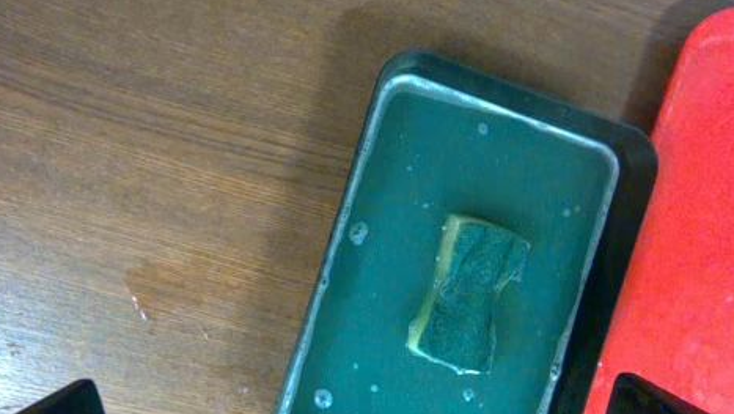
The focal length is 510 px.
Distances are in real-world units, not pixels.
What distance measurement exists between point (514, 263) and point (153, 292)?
0.23m

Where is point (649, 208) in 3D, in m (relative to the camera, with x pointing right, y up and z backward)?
(0.203, -0.001, -0.366)

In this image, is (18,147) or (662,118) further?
(662,118)

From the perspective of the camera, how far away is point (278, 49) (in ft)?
1.11

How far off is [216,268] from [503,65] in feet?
0.78

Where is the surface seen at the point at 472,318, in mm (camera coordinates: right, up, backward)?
(67, -71, -324)

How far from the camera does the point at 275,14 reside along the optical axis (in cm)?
33.9

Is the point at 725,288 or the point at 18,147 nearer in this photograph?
the point at 18,147

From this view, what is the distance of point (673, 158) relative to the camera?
1.213ft

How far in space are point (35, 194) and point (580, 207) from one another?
1.173ft

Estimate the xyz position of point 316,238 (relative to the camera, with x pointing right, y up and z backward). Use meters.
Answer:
(-0.033, -0.021, -0.338)

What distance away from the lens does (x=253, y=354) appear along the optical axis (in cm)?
33.0

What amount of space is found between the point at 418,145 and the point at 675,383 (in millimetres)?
254

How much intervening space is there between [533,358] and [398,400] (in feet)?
0.32

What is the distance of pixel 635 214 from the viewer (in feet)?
1.11

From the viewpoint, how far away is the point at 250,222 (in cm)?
33.2

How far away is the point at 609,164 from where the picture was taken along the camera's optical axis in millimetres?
354

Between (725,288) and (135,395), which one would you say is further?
(725,288)

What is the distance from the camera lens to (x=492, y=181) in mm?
347

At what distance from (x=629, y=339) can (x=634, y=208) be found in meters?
0.10

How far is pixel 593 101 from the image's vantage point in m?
0.37
